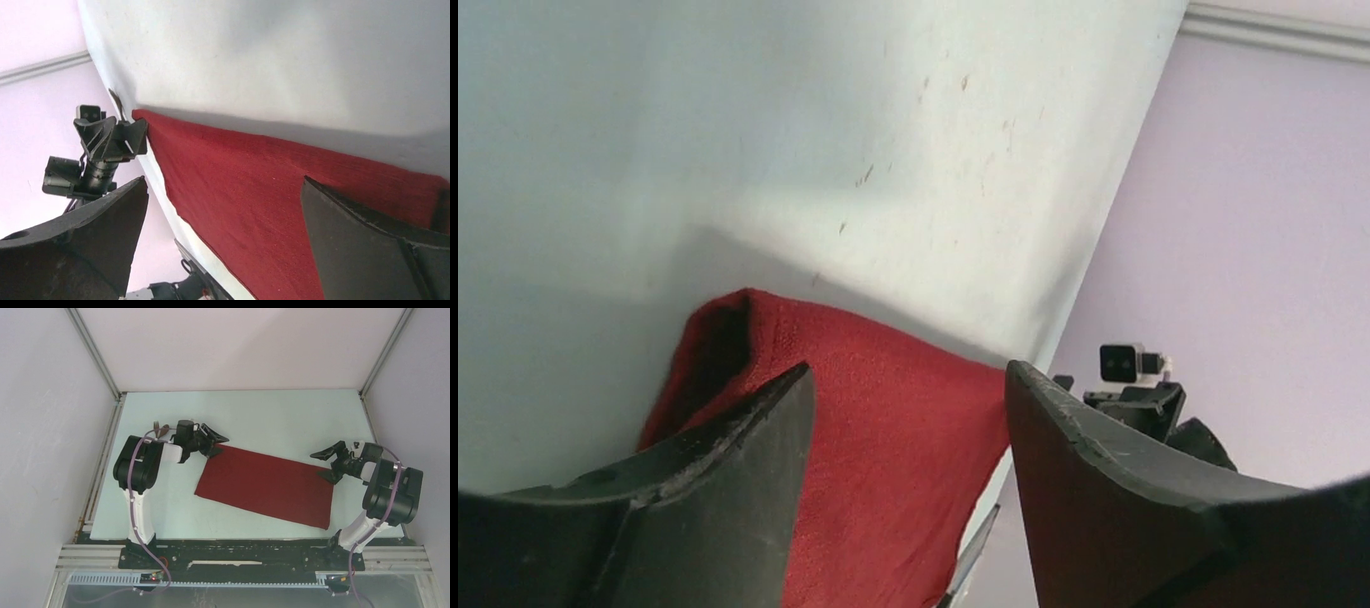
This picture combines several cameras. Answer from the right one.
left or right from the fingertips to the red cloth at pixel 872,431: Left.
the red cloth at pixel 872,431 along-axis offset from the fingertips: 0.015 m.
